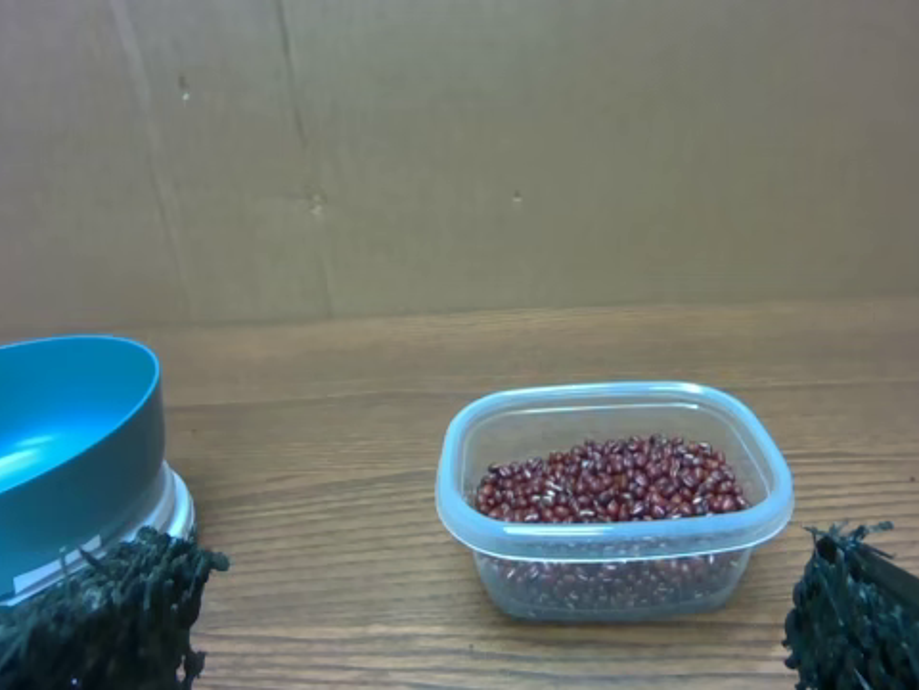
Input: Should the end effector go left or right so it's aligned with the blue bowl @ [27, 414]?
Output: left
Input: How far does the hand need to go straight ahead to be even with the blue bowl? (in inches)
Output: 9.5
